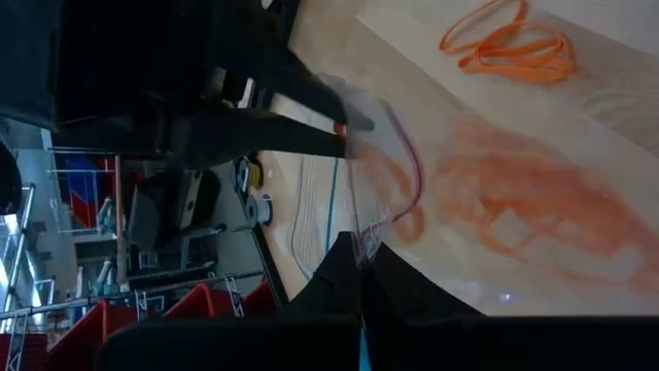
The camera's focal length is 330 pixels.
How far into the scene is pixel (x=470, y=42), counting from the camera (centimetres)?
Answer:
About 29.8 cm
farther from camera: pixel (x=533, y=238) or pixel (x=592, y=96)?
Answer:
Pixel (x=533, y=238)
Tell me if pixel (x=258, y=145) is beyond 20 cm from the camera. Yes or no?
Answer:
No
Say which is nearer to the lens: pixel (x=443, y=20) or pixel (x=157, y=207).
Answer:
Pixel (x=157, y=207)
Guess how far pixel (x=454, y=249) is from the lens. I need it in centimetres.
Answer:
About 31.8 cm
